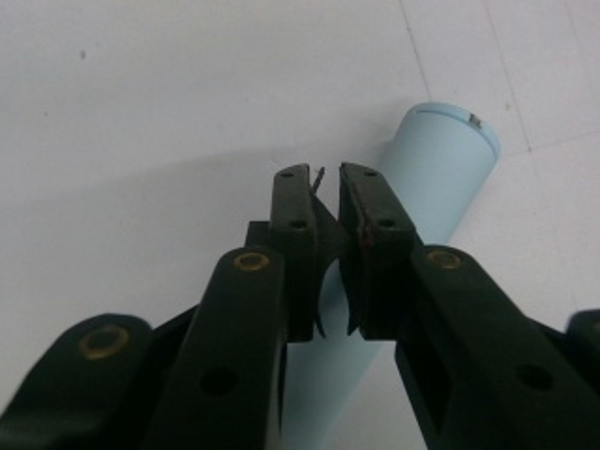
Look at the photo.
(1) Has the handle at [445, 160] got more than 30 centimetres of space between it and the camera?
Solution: no
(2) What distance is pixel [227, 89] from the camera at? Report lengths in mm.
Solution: About 134 millimetres from the camera.
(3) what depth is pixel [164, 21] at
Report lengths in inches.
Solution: 5.3 inches from the camera.
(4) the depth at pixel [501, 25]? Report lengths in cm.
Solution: I'd say 14.3 centimetres.
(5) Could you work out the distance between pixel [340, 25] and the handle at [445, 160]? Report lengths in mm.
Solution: They're about 64 millimetres apart.
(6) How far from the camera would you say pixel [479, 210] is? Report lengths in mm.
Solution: About 138 millimetres.
